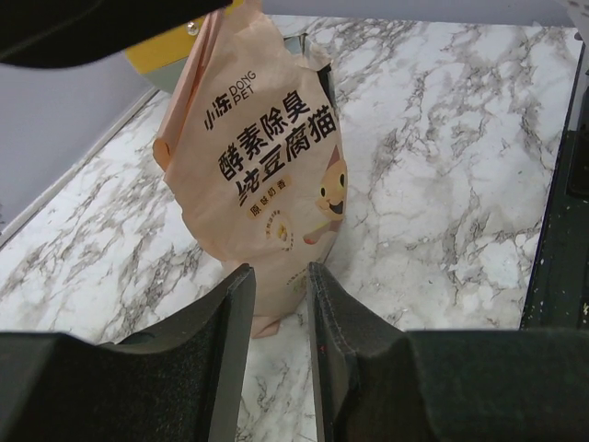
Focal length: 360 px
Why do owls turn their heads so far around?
Their eyes are fixed in their sockets, so they have to turn their heads to look around.

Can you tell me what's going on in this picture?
A crumpled peach-coloured plastic bag with Chinese writing and a cartoon face sits on a marble-patterned surface, with dark gripper fingers in the foreground.

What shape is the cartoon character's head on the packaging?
Roughly round

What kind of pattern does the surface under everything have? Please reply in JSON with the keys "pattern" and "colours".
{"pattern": "marble veining", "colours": ["white", "grey"]}

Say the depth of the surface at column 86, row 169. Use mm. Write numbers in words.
six hundred forty-one millimetres

